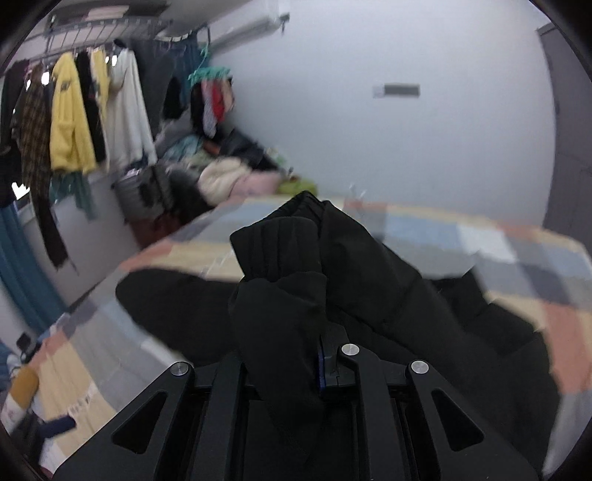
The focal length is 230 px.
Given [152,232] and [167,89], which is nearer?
[167,89]

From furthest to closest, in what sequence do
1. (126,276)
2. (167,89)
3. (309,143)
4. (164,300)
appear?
(309,143), (167,89), (126,276), (164,300)

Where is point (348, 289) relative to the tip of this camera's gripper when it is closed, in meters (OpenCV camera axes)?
(0.032, -0.012, 0.002)

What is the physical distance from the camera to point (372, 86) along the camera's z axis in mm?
1261

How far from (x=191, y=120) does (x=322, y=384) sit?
1.99 m

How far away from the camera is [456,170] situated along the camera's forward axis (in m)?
1.29

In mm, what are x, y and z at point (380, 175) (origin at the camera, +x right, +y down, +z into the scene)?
(664, -545, 1599)

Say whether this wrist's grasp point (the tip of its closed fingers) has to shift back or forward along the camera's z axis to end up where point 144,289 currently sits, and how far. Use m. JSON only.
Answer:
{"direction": "forward", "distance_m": 0.317}

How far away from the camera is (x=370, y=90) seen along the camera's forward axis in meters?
1.28

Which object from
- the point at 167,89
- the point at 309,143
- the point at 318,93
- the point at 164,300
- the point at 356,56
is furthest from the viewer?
the point at 309,143

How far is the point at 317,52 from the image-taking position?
1256 millimetres

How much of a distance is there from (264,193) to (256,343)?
5.465 feet

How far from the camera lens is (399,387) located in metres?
0.06

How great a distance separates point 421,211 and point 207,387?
34.55 inches

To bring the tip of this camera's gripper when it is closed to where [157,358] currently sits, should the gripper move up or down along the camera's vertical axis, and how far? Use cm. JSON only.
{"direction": "down", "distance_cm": 17.5}

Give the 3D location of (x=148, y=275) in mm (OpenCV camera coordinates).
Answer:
(-362, 70, 486)

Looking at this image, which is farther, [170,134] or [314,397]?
[170,134]

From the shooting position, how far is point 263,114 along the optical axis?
170.8cm

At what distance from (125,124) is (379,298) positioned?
4.678 ft

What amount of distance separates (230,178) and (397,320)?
1708 mm

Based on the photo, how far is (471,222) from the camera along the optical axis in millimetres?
632

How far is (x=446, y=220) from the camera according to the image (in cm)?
67.1

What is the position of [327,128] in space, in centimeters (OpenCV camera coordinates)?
(26.1, -91.3, 158.3)

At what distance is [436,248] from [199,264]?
66.3cm

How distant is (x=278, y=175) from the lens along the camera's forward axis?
1760 millimetres

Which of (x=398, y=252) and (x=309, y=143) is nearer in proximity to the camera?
(x=398, y=252)

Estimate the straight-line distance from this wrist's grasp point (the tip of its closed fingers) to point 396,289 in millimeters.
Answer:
65
